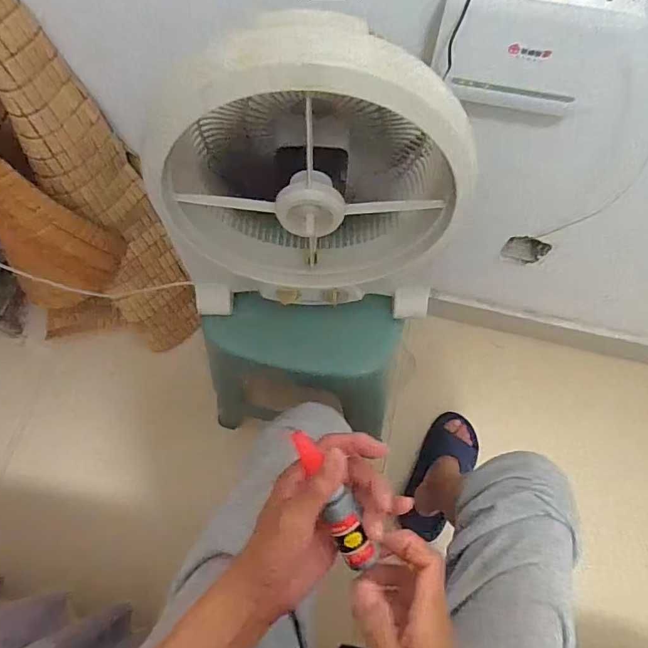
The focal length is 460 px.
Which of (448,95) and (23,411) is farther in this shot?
(23,411)

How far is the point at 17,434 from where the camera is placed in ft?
3.42

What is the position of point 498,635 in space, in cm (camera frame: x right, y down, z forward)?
(15.9, 28.4, 41.5)

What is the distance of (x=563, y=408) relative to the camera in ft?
3.89

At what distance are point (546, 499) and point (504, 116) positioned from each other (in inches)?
18.17

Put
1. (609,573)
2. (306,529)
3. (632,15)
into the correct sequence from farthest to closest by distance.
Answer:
(609,573) > (632,15) > (306,529)

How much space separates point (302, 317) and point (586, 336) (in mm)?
920

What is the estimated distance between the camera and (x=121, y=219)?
33.66 inches

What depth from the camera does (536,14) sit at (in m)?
0.43

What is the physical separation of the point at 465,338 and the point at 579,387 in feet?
1.06

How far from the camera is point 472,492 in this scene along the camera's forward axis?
525 mm

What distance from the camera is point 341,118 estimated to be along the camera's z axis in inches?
19.35

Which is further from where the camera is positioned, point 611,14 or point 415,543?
point 611,14

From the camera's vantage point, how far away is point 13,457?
3.393ft

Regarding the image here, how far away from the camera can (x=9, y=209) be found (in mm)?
692

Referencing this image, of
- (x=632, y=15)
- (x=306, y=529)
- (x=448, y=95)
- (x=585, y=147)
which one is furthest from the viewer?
(x=585, y=147)

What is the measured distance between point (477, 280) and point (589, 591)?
748 mm

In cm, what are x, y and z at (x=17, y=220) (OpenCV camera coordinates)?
(-47.1, -15.9, 70.8)

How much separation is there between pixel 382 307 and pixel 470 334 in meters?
0.65

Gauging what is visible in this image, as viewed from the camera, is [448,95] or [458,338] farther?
[458,338]

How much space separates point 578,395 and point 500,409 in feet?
0.67

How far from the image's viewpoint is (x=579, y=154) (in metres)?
0.62

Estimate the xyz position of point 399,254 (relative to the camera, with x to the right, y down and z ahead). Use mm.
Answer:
(84, -77, 508)
